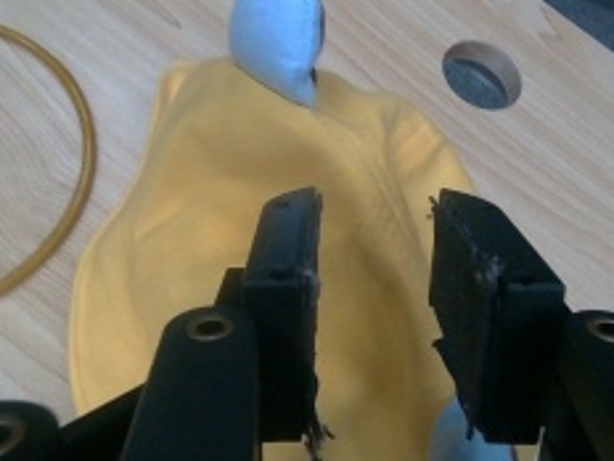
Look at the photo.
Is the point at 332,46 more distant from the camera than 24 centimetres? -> yes
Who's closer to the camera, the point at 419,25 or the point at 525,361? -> the point at 525,361
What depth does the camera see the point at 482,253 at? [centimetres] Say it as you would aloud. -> eight centimetres
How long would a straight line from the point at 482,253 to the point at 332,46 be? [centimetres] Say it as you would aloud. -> twenty-six centimetres
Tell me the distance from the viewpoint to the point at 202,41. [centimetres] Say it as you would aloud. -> thirty-one centimetres
